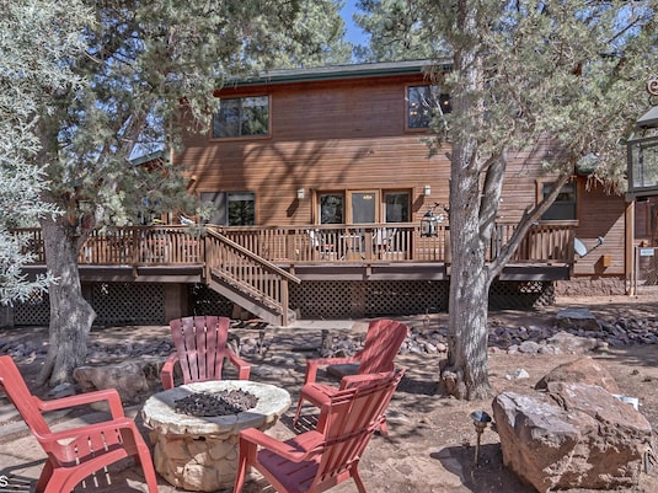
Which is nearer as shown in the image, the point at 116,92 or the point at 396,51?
the point at 116,92

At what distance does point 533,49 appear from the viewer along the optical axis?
14.3 feet

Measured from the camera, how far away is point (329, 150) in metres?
11.6

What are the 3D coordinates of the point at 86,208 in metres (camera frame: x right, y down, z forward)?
(-3.07, -0.48, 5.59)

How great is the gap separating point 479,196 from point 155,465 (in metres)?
4.01

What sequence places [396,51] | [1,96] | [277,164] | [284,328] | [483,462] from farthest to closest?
1. [396,51]
2. [277,164]
3. [284,328]
4. [483,462]
5. [1,96]

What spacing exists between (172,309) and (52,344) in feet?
15.4

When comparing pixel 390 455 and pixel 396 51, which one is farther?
pixel 396 51

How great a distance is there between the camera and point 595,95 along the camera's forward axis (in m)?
4.38

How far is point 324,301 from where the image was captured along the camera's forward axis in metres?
10.8

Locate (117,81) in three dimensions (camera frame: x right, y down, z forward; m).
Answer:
(-2.78, -2.16, 5.80)

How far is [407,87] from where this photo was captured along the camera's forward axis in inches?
440

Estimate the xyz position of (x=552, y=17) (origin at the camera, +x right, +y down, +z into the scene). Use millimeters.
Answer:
(2121, -2172, 4341)

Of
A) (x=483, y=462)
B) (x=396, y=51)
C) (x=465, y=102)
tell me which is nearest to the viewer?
(x=483, y=462)

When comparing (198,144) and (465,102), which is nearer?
(465,102)

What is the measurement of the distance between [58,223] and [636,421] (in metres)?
6.30

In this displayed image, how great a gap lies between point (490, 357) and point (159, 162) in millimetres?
6104

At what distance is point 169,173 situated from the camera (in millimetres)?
6900

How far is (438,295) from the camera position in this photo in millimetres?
10651

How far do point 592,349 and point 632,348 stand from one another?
664mm

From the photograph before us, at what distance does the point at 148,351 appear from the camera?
26.0ft

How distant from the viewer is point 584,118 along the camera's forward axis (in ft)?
14.0

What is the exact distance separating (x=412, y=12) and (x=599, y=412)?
16.4ft
